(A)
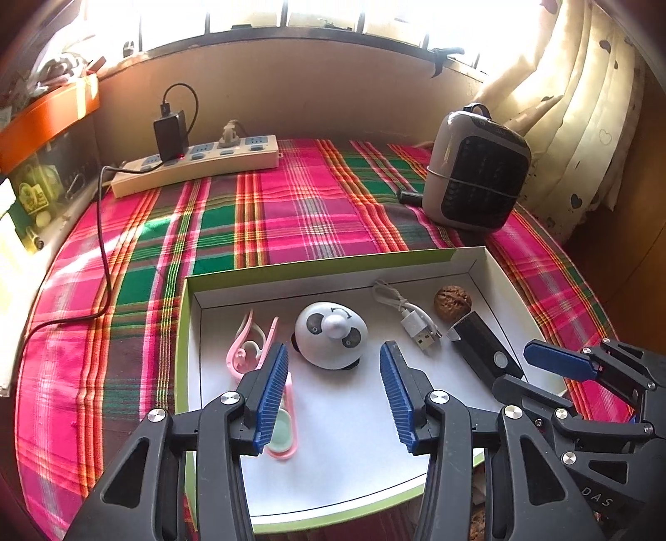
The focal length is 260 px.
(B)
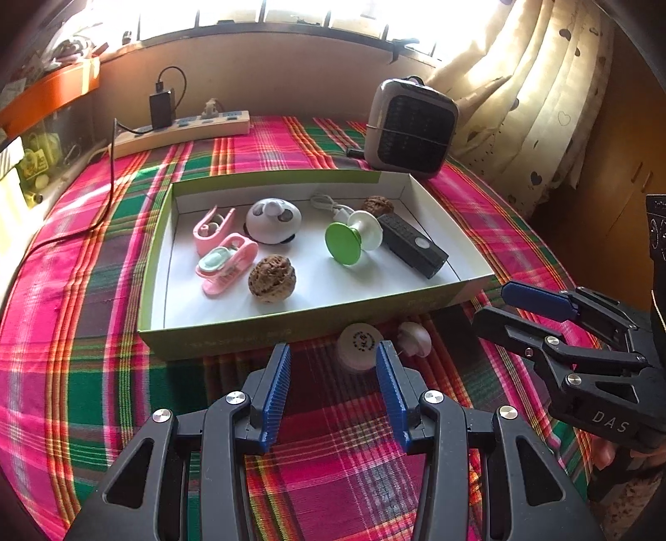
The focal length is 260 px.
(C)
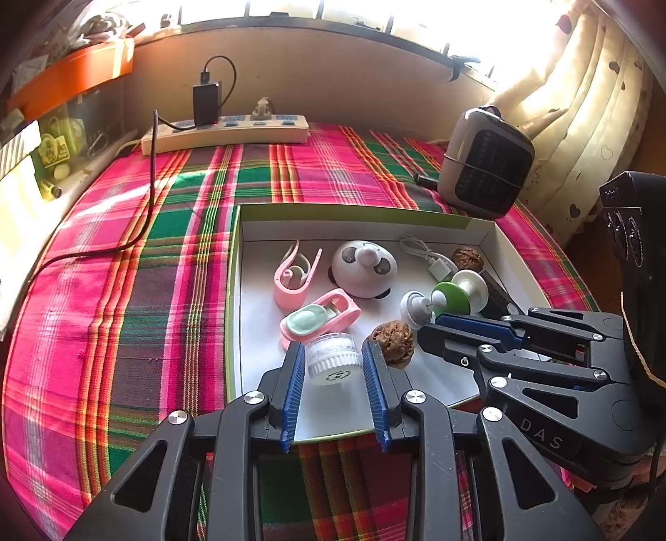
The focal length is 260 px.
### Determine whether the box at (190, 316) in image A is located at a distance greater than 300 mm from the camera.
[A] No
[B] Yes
[A]

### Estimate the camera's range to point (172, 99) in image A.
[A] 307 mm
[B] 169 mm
[A]

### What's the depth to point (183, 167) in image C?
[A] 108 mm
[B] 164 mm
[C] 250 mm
[C]

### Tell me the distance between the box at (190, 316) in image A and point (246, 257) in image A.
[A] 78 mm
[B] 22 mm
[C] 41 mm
[A]

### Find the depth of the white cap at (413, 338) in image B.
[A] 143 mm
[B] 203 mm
[A]

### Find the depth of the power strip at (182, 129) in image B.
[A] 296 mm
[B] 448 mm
[A]

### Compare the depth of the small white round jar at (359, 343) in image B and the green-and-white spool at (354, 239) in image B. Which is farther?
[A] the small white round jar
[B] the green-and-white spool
[B]

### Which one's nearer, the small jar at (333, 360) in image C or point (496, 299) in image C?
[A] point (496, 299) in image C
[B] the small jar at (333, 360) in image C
[B]

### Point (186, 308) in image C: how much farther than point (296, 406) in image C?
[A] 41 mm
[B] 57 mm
[B]

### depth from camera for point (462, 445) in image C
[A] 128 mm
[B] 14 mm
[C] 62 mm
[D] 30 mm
[C]

